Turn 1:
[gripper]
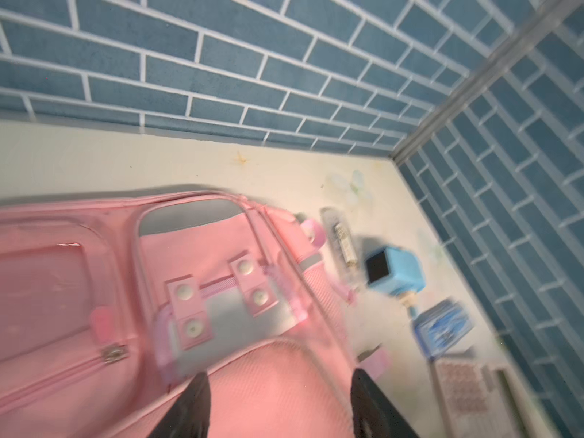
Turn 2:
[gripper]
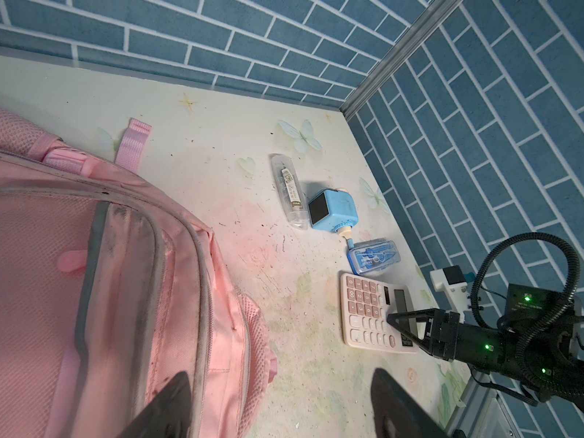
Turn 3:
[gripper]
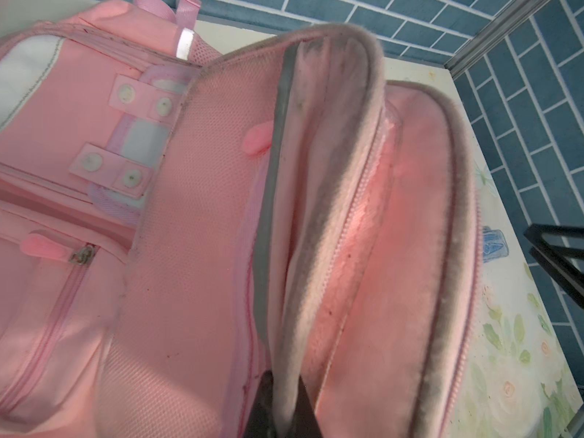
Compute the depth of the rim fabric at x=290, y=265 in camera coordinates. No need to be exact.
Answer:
The depth of the rim fabric at x=290, y=265 is 81 millimeters.
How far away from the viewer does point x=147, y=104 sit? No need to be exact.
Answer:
Along the camera's viewing axis, point x=147, y=104 is 224 millimeters out.
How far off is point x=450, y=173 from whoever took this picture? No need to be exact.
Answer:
The estimated depth of point x=450, y=173 from the camera is 77 millimeters.
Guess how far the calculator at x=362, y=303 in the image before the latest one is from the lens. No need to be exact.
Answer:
In camera coordinates, the calculator at x=362, y=303 in the image before the latest one has a depth of 438 millimeters.
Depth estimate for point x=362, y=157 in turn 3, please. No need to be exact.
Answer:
Point x=362, y=157 in turn 3 sits 73 millimeters from the camera.
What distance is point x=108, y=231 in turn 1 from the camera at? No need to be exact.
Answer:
The estimated depth of point x=108, y=231 in turn 1 from the camera is 229 millimeters.
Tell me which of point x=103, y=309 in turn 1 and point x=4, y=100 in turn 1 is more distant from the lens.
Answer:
Comparing point x=103, y=309 in turn 1 with point x=4, y=100 in turn 1, the object at greater depth is point x=4, y=100 in turn 1.
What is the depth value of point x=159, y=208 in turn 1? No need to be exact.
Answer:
Point x=159, y=208 in turn 1 appears at a camera distance of 274 millimeters.
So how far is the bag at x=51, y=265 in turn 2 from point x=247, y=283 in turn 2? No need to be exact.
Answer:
The estimated distance from point x=247, y=283 in turn 2 to the bag at x=51, y=265 in turn 2 is 211 millimeters.
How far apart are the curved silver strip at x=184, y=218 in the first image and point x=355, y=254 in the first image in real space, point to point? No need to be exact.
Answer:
The curved silver strip at x=184, y=218 in the first image and point x=355, y=254 in the first image sit about 279 millimeters from each other.
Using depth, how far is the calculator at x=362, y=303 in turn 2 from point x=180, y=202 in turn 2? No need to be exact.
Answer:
The actual distance between the calculator at x=362, y=303 in turn 2 and point x=180, y=202 in turn 2 is close to 342 millimeters.
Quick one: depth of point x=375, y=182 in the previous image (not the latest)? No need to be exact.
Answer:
Point x=375, y=182 in the previous image (not the latest) appears at a camera distance of 680 millimeters.
